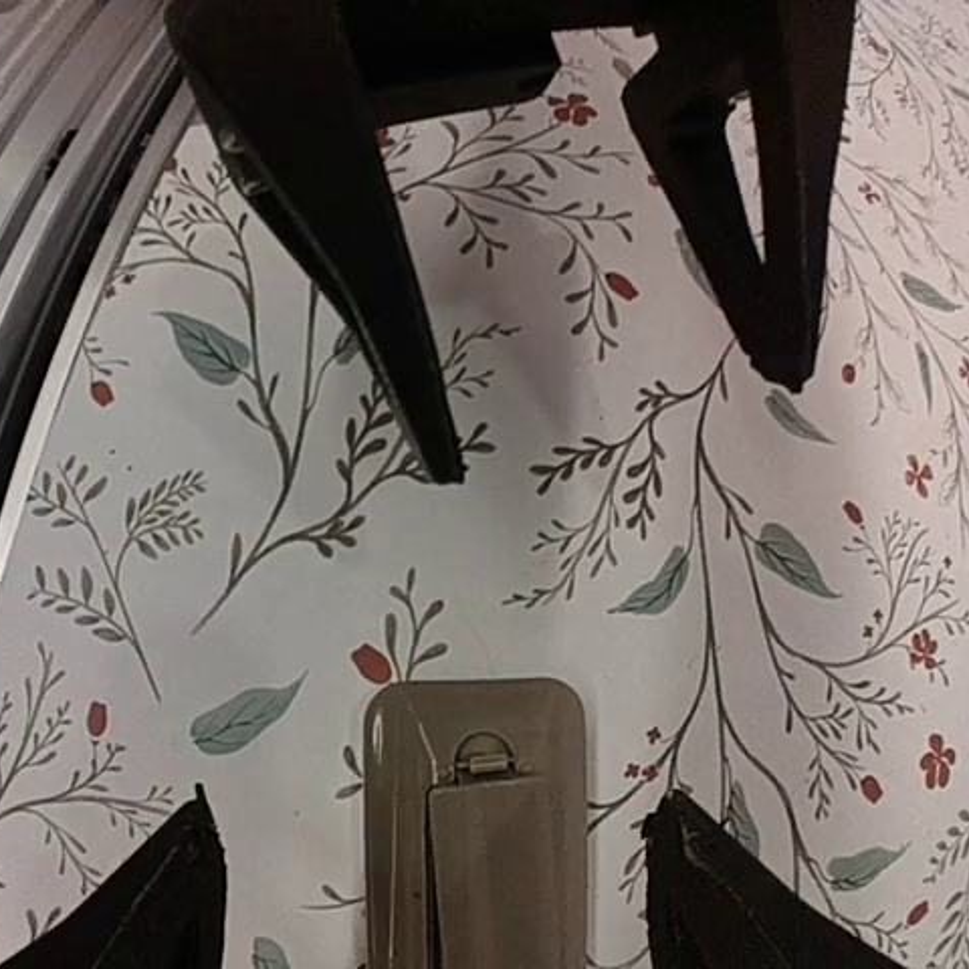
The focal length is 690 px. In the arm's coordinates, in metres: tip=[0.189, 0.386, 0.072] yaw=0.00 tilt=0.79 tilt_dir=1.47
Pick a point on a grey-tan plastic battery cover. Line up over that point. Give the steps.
Grey-tan plastic battery cover: pixel (473, 762)
Going straight down, the gripper lands at: (416, 803)
Error right in the image ≈ 0.011 m
Error up in the image ≈ 0.008 m
Image right, in the arm's axes = (cos(yaw), sin(yaw)) = (cos(0.00), sin(0.00)) = (1.000, 0.000)
Image up, in the arm's axes = (-sin(yaw), cos(yaw)) = (0.000, 1.000)
Move = error right * image right + error up * image up = 0.011 * (1.000, 0.000) + 0.008 * (0.000, 1.000) = (0.011, 0.008) m
Target = tip + move = (0.189, 0.386) + (0.011, 0.008) = (0.200, 0.394) m
Distance to move = sqrt(0.011^2 + 0.008^2) = 0.014 m
Lined up already (within 0.02 m)? 0.014 < 0.02, so yes
